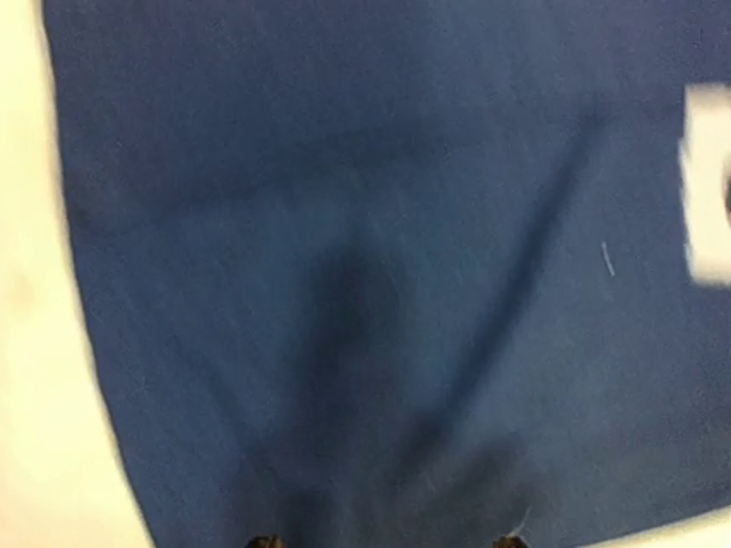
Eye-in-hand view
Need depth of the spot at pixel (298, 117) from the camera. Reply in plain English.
The distance from the camera to the spot at pixel (298, 117) is 22 centimetres.
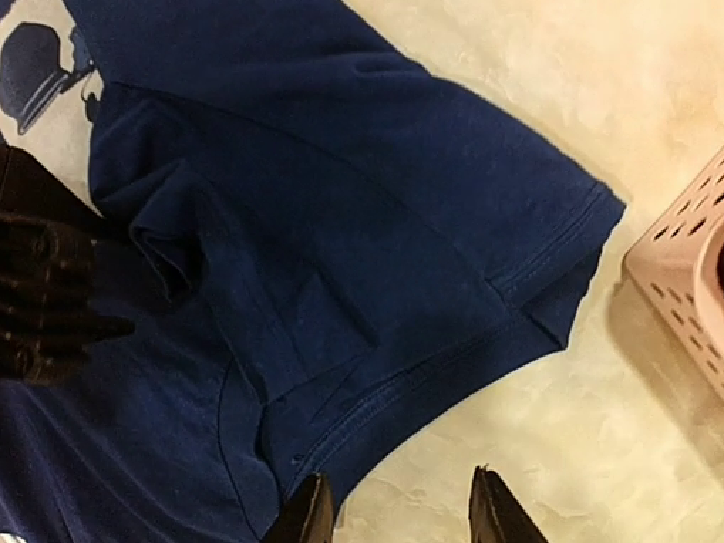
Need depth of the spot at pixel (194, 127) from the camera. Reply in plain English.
The distance from the camera to the spot at pixel (194, 127) is 21 centimetres.
